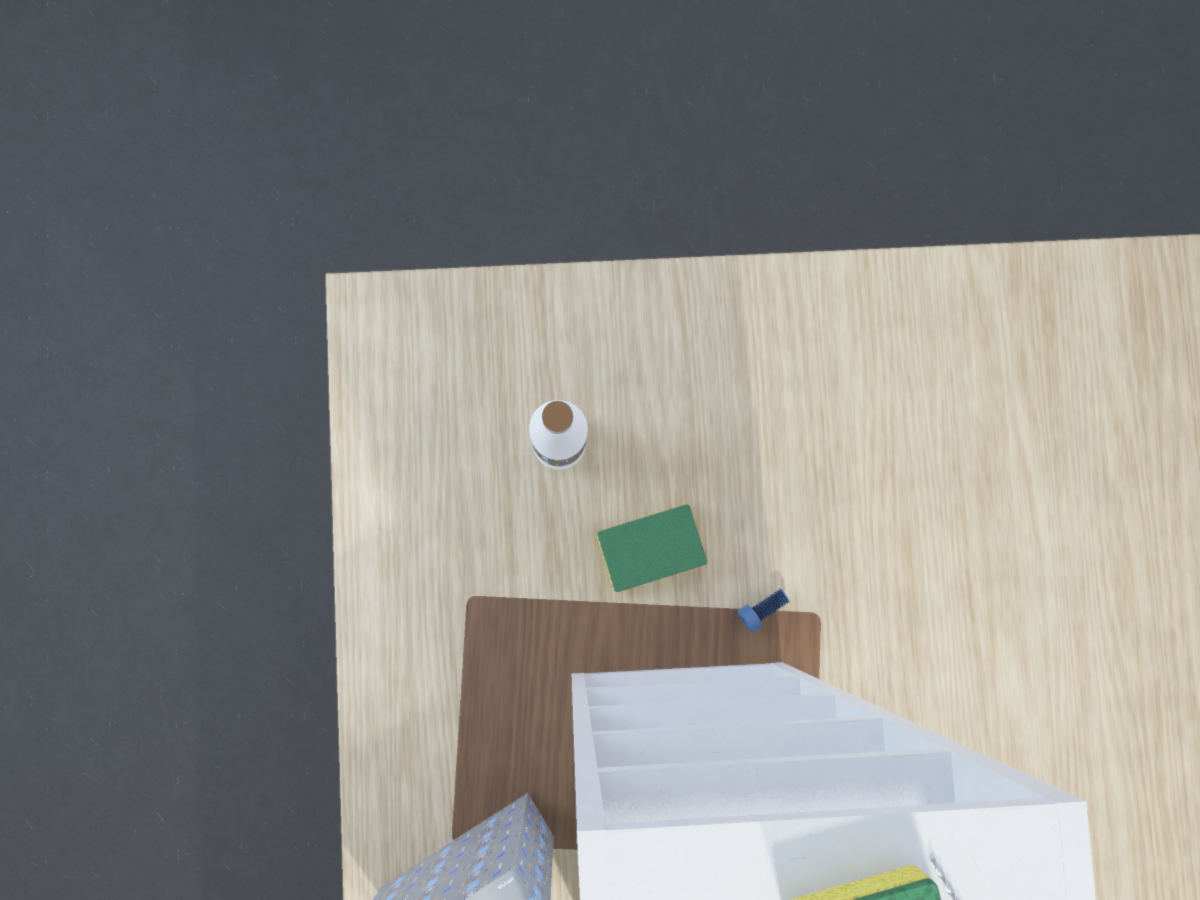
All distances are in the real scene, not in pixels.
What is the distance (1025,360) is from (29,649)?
1908 mm

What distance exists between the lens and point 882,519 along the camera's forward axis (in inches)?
48.38

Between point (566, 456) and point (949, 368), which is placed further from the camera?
point (949, 368)

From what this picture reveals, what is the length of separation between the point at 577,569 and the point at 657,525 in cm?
10.6

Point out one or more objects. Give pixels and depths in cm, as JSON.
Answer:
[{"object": "bottle", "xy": [558, 434], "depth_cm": 101.9}]

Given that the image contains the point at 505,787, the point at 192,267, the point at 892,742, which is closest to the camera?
the point at 892,742

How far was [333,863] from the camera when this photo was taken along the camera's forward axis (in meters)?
2.068

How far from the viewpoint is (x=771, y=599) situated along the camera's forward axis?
1.191m

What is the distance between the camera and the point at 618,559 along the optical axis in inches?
46.75

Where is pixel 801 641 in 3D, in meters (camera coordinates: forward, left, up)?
(1.211, -0.231, -0.220)

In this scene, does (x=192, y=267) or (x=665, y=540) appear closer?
(x=665, y=540)

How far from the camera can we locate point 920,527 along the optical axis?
4.033ft

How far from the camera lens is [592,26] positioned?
2.270 meters

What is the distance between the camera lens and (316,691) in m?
2.103

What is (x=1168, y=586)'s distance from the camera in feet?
4.038

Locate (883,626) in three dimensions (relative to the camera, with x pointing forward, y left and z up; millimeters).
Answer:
(1216, -327, -203)

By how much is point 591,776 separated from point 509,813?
56.0cm

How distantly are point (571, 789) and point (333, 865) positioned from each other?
109.9cm
